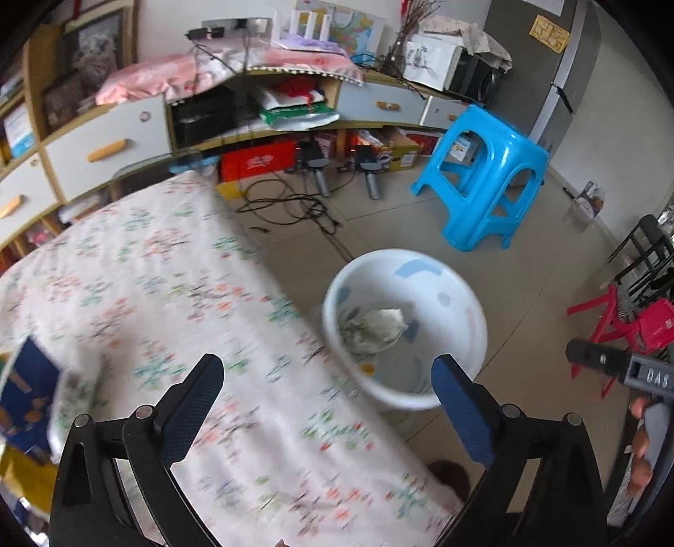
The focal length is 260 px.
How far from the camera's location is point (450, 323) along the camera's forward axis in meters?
0.316

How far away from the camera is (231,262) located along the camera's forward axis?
0.767 ft

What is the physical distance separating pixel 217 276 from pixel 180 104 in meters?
0.569

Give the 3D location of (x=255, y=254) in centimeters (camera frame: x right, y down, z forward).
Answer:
(-7.6, -2.9, 25.2)

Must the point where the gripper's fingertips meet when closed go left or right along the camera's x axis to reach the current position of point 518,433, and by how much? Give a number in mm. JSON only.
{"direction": "right", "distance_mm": 56}

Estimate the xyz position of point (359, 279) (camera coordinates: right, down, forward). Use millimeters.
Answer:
(33, -4, 290)

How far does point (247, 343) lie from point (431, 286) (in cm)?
24.3

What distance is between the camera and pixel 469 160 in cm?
122.3

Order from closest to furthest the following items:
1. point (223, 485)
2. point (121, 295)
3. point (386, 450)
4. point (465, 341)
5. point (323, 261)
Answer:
point (223, 485) → point (386, 450) → point (121, 295) → point (465, 341) → point (323, 261)

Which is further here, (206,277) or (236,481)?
(206,277)

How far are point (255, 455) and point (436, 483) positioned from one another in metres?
0.143

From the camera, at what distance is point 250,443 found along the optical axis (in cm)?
14.8

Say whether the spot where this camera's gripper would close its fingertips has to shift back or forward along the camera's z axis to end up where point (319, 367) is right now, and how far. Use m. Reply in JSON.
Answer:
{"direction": "forward", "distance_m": 0.062}

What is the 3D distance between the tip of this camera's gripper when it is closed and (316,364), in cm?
7.0

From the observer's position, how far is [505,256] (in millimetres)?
831

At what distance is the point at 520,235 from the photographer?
955 millimetres

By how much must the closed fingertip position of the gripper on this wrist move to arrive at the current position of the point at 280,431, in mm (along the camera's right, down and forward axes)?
(-35, 71, 27)

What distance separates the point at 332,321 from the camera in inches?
9.20

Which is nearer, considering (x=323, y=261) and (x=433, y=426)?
(x=433, y=426)

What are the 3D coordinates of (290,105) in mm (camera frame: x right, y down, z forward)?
(-124, -559, 663)

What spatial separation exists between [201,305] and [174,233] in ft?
0.337

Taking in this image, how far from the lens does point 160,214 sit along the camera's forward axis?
254 millimetres

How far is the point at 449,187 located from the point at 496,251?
0.316 meters

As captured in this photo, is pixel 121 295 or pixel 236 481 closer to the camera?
pixel 236 481

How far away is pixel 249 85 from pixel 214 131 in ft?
0.646

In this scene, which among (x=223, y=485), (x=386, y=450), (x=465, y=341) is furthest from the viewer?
(x=465, y=341)

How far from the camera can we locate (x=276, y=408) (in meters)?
0.167
